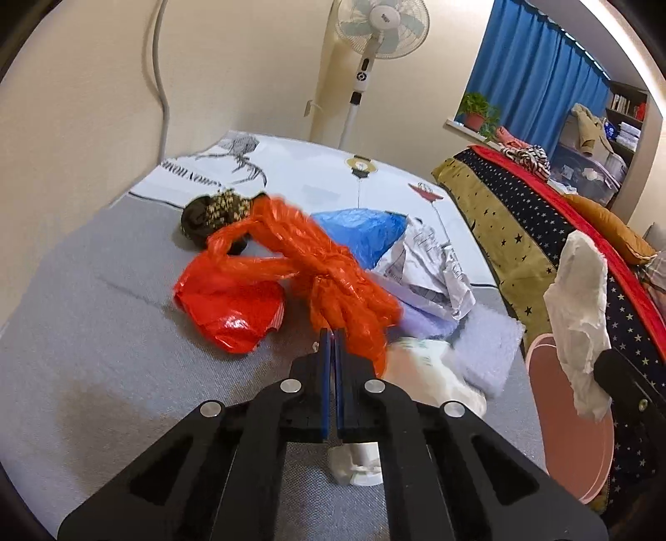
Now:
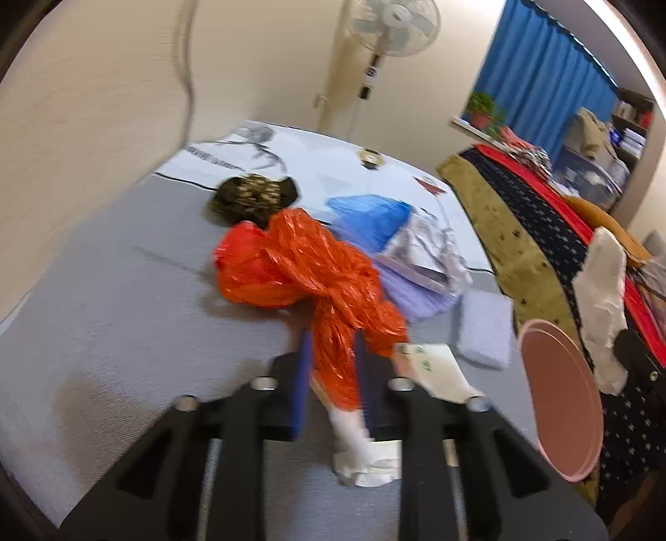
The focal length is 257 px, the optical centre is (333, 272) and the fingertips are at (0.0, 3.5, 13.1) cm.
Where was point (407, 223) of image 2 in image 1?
[400, 236]
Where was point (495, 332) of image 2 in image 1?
[501, 354]
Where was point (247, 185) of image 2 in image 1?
[216, 204]
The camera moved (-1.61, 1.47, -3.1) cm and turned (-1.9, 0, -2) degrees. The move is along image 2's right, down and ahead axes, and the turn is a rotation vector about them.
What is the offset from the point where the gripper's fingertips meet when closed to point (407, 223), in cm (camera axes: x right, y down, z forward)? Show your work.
Same point in image 1: (400, 236)
Lens distortion: small
Corrected for the turn = (400, 236) rotated by (1.9, 0, 2) degrees = (402, 230)
Disparity in y = 230 - 223 = 7 px, too small to triangulate
Depth ≈ 24.6 cm
Right of the camera ≈ 7.4 cm
Down from the camera ≈ -4.9 cm
Offset = (right, down, depth) - fingertips = (7.4, -4.9, 24.6) - (0.0, 3.5, 13.1) = (7.4, -8.4, 11.5) cm
Between the fingers? no
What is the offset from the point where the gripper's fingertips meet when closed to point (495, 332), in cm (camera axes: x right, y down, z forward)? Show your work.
Same point in image 1: (501, 354)
Lens distortion: too large to triangulate
Depth ≈ 21.2 cm
Right of the camera ≈ 16.1 cm
Down from the camera ≈ 5.9 cm
Offset = (right, down, depth) - fingertips = (16.1, 5.9, 21.2) - (0.0, 3.5, 13.1) = (16.1, 2.4, 8.1) cm
Between the fingers? no
